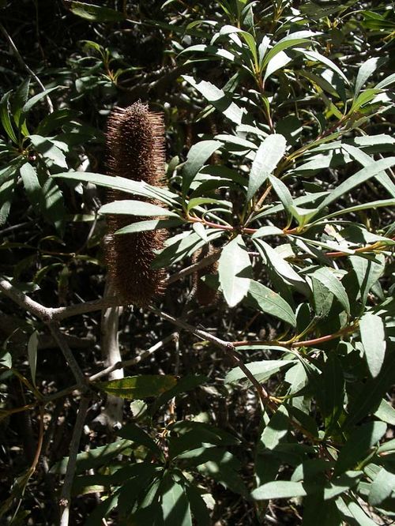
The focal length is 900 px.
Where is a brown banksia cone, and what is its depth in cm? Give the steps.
Pixel: (136, 166)
Endpoints: (134, 303), (136, 103)
Size in the image = sqrt((136 - 134)^2 + (303 - 103)^2) = 200 px
Actual size ≈ 15.0 cm
Distance = focal length * actual size / size in the image = 900 * 15.0 / 200 = 67.5 cm
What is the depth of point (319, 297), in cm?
66.2
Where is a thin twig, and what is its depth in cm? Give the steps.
Pixel: (220, 344)
Endpoints: (148, 306), (270, 401)
Size in the image = sqrt((270 - 148)^2 + (401 - 306)^2) = 155 px
Actual size ≈ 11.7 cm
Distance = focal length * actual size / size in the image = 900 * 11.7 / 155 = 67.9 cm
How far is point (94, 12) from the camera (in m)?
0.857
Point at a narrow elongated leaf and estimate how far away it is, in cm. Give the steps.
Pixel: (120, 184)
Endpoints: (52, 174), (175, 197)
Size in the image = sqrt((175 - 52)^2 + (197 - 174)^2) = 125 px
Actual size ≈ 8.3 cm
Distance = focal length * actual size / size in the image = 900 * 8.3 / 125 = 59.8 cm
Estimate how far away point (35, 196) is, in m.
0.697
